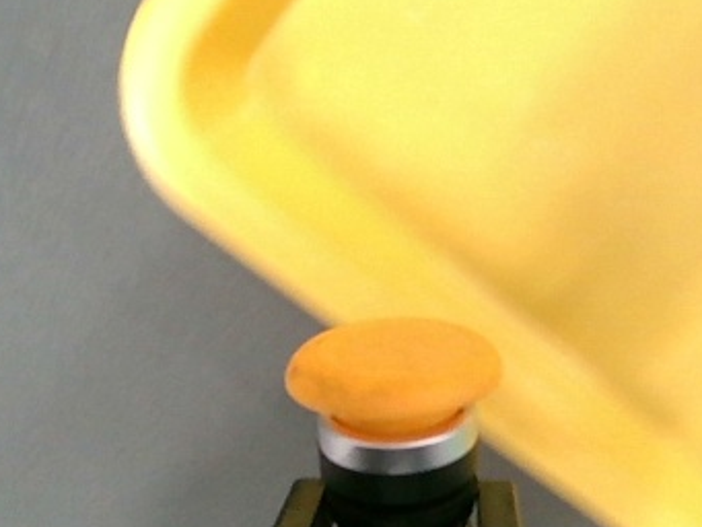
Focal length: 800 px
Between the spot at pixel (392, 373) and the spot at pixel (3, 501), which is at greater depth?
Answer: The spot at pixel (3, 501).
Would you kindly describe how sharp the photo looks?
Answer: The photo is soft and blurry, especially around the yellow object.
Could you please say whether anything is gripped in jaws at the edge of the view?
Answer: No jaws holding anything are visible
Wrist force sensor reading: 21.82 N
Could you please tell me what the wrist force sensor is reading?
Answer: The wrist force sensor reads 21.82 N.
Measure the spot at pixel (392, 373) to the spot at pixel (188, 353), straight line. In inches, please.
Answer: Approximately 5.0 inches.
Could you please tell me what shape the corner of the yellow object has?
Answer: Smoothly rounded
